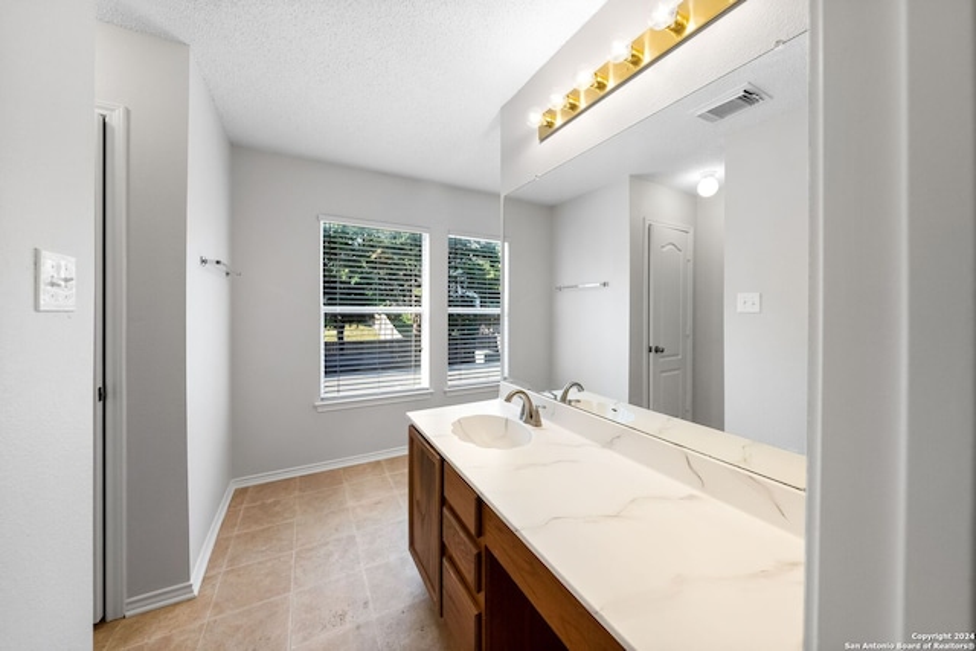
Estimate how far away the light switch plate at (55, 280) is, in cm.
79.7
